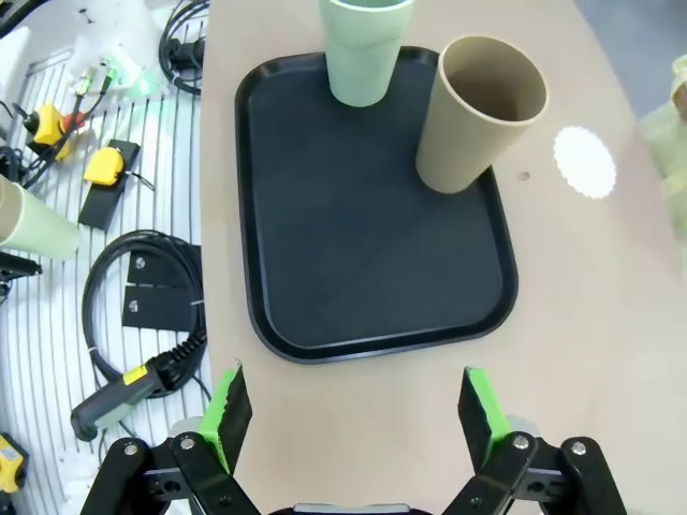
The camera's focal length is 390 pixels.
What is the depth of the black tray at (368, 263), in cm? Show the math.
True size ≈ 26.2 cm
Edges: (241, 216), (496, 186)
Size in pixels = sqrt((496 - 241)^2 + (216 - 186)^2) = 257 px
Distance = focal length * true size / size in pixels = 390 * 26.2 / 257 = 39.8 cm
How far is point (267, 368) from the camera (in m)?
0.355
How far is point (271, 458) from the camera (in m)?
0.339
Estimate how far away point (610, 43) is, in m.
1.525
